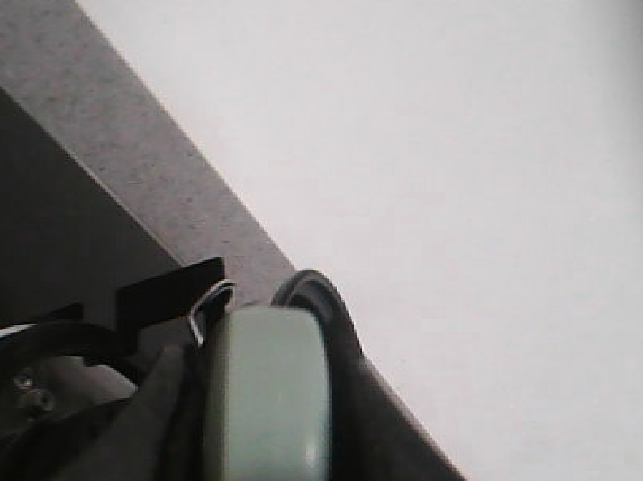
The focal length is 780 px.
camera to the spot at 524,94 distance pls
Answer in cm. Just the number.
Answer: 45.1
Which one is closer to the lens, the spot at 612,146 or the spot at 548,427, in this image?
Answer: spot at 612,146
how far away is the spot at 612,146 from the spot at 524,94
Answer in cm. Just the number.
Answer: 7.2
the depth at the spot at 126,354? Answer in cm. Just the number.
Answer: 31.3
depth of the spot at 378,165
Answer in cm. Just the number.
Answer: 49.1
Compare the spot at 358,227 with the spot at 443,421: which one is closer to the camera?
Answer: spot at 358,227
